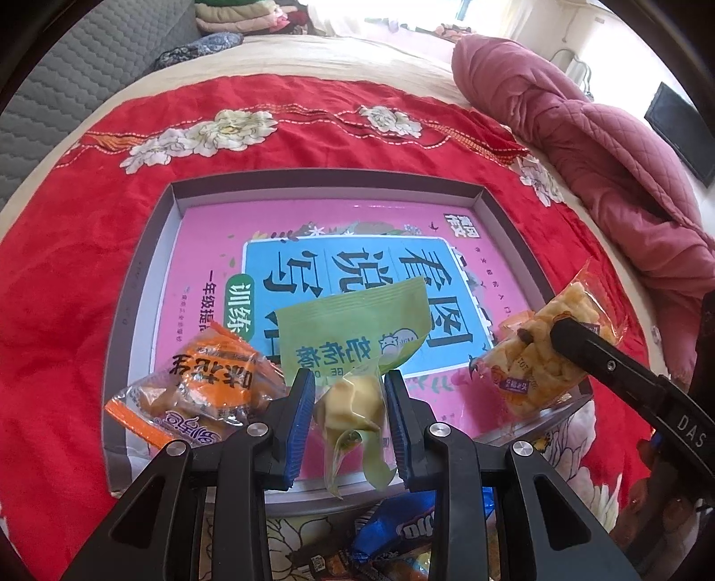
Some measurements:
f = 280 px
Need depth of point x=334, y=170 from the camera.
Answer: approx. 212mm
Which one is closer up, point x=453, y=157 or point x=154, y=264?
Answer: point x=154, y=264
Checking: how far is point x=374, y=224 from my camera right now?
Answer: approx. 224mm
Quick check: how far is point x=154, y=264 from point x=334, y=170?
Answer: approx. 160mm
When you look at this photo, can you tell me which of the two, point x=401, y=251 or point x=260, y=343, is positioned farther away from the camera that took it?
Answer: point x=401, y=251
